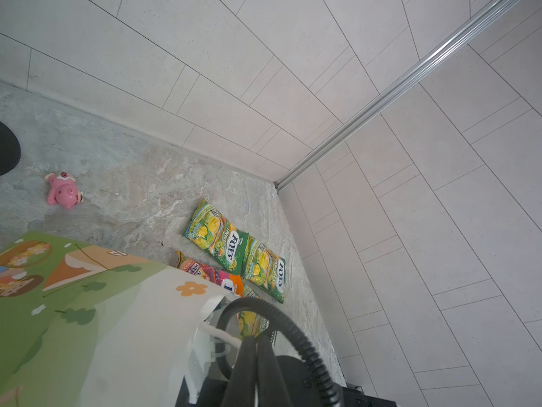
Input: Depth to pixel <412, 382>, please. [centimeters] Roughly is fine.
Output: I'd say 64 centimeters.
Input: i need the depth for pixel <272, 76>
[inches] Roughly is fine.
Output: Depth: 24 inches.
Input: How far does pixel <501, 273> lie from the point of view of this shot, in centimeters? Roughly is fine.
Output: Estimated at 58 centimeters.
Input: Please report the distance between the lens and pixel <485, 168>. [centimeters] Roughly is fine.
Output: 63 centimeters from the camera.
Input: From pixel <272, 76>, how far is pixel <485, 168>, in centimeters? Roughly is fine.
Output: Just about 59 centimeters.
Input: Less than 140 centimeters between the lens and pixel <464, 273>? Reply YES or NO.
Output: YES.
